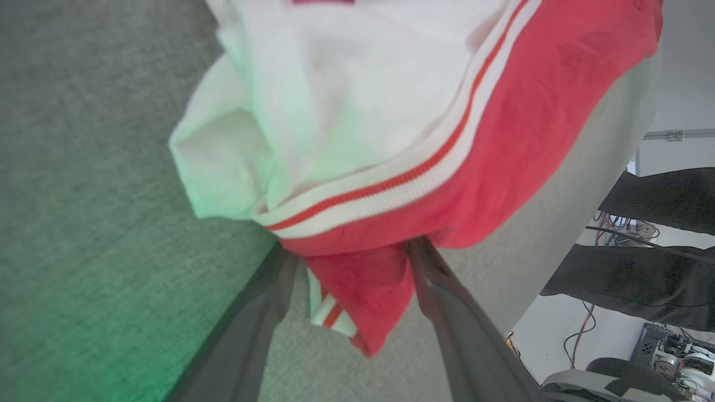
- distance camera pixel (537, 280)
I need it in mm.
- 203 millimetres.
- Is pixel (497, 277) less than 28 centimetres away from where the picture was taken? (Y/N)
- Y.
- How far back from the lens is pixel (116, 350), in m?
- 0.071 metres.
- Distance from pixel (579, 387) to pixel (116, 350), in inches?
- 21.4 inches.
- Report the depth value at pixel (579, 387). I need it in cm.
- 37.0 centimetres.
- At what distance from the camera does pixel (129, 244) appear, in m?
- 0.069 metres.
